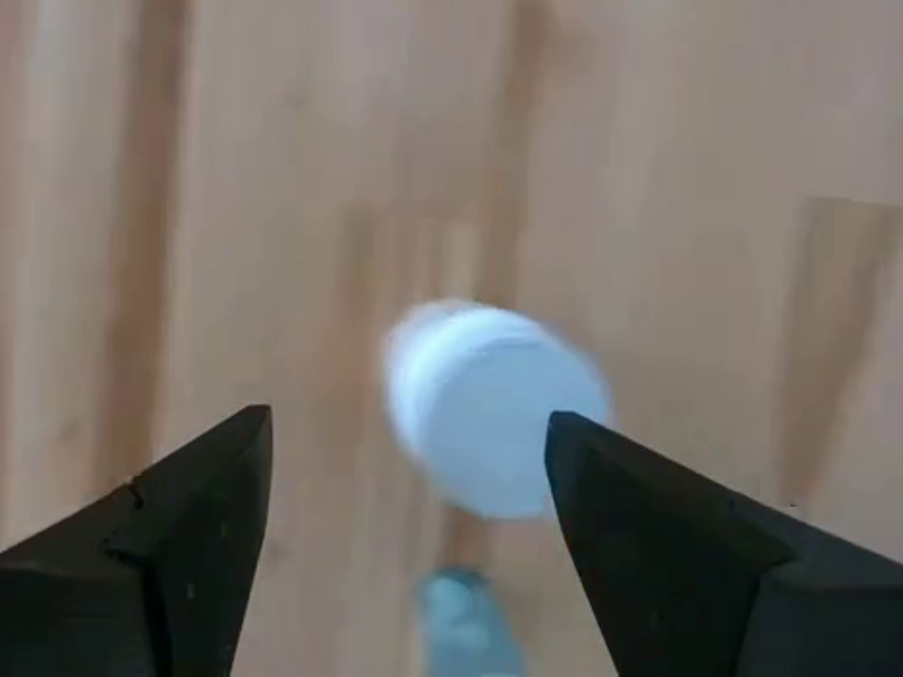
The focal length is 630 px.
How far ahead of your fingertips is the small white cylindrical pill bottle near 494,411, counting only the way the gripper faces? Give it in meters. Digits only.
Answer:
0.029
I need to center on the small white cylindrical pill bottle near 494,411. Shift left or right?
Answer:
right
